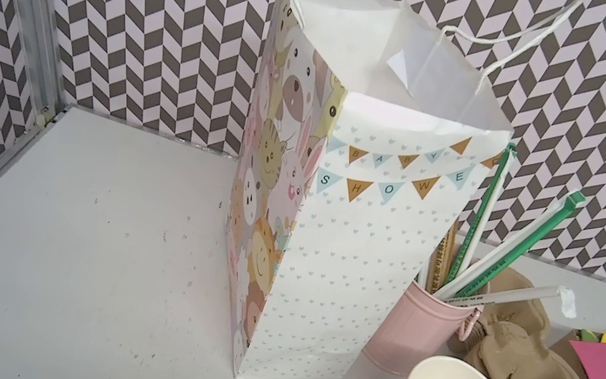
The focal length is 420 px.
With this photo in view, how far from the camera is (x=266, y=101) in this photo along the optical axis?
317 millimetres

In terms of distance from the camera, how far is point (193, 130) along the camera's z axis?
661 millimetres

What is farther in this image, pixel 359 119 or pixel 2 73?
pixel 2 73

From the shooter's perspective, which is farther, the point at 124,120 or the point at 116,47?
the point at 124,120

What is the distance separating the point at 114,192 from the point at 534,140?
1.872 ft

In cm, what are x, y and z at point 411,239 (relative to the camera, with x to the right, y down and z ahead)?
(7.7, 3.6, 29.9)

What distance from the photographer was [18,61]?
0.588 m

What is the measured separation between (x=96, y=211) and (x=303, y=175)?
0.330 m

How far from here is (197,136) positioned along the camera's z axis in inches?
26.18

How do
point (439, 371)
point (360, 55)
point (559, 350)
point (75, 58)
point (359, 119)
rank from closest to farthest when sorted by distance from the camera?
point (359, 119) → point (439, 371) → point (360, 55) → point (559, 350) → point (75, 58)

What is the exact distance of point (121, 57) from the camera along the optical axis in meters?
0.612

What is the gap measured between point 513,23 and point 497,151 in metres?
0.361

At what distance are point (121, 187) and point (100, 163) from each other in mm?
52

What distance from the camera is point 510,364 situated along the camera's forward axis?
41.6cm

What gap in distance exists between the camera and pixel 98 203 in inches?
19.17

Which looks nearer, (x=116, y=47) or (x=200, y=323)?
(x=200, y=323)

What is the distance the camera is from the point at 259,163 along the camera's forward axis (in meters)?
0.325

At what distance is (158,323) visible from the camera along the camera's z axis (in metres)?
0.391

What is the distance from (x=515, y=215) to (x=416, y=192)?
19.37 inches

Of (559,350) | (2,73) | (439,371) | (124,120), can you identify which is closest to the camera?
(439,371)

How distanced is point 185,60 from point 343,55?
27.0 cm

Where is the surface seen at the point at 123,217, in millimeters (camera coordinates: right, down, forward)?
(-212, 34, 483)

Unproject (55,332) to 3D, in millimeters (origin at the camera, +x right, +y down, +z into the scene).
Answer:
(-227, 123, 352)
